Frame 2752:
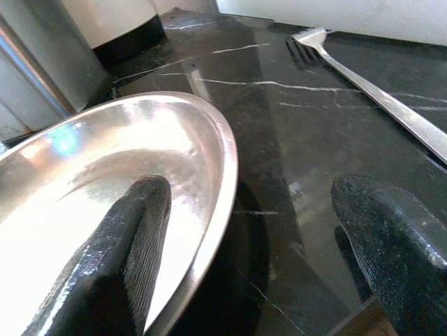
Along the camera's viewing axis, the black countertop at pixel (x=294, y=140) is 16.7 cm out.
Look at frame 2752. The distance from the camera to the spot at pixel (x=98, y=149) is 21.4 cm.
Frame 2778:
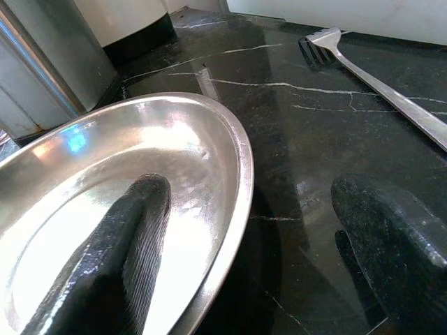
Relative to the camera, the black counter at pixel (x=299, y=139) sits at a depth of 16.8 cm.
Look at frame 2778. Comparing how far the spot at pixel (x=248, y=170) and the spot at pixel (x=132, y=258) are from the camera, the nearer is the spot at pixel (x=132, y=258).
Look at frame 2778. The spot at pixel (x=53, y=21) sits 25.0 cm from the camera.
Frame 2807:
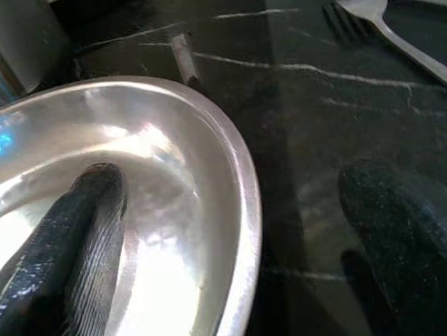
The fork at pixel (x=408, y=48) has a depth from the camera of 19.3 cm.
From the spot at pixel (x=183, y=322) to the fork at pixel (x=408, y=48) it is 17.4 cm.
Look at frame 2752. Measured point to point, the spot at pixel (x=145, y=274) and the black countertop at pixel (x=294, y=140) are 12.1 cm apart.
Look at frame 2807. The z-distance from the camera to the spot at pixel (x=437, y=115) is 15.8 cm.
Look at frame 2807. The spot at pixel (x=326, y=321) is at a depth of 11.0 cm.
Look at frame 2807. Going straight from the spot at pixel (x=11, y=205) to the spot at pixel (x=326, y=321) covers 15.6 cm.
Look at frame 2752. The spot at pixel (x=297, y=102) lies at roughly 19.4 cm from the camera.
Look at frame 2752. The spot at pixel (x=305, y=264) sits 11.1 cm from the camera.
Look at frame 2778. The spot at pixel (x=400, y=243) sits 6.4 cm from the camera.
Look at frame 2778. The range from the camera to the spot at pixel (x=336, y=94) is 19.0 cm.
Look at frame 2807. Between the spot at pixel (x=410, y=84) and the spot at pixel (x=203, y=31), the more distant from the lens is the spot at pixel (x=203, y=31).
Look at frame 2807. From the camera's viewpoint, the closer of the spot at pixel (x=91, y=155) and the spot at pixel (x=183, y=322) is the spot at pixel (x=183, y=322).
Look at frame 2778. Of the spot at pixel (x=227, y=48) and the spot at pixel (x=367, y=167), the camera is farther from the spot at pixel (x=227, y=48).
